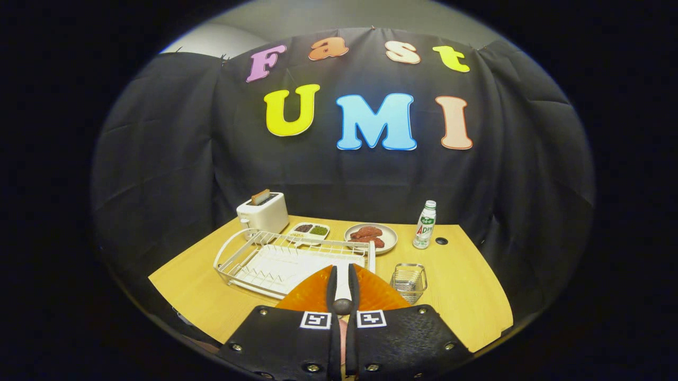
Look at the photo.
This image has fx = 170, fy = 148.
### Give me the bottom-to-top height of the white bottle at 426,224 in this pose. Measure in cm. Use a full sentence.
As it sits, the white bottle at 426,224 is 19.5 cm tall.

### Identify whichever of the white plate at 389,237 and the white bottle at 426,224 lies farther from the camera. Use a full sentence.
Depth comparison of the white plate at 389,237 and the white bottle at 426,224: the farther is the white plate.

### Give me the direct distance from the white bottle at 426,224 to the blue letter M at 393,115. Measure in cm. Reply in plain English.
Straight-line distance, the white bottle at 426,224 to the blue letter M at 393,115: 54.2 cm.

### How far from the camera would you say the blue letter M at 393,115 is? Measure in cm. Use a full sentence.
The blue letter M at 393,115 appears at a camera distance of 66.8 cm.

